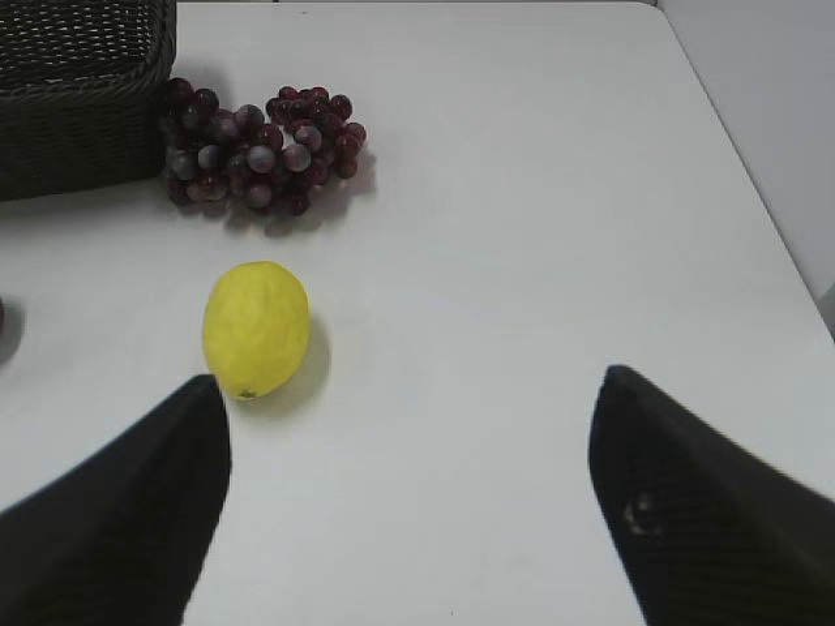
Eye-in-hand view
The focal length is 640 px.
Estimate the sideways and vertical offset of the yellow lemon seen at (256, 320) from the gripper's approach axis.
3.1 inches left; 3.2 inches down
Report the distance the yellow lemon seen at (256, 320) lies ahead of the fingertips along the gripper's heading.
7.9 inches
